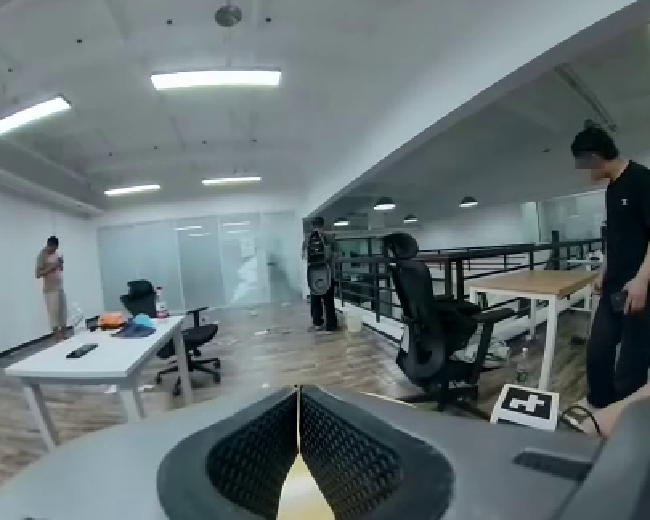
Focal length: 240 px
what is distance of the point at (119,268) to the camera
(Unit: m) 4.72
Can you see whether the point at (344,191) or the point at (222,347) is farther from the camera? point at (344,191)
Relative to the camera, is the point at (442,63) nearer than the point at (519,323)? Yes.
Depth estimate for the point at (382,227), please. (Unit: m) 6.67
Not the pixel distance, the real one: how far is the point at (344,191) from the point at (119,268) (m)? 5.52
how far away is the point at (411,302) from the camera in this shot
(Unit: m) 1.38
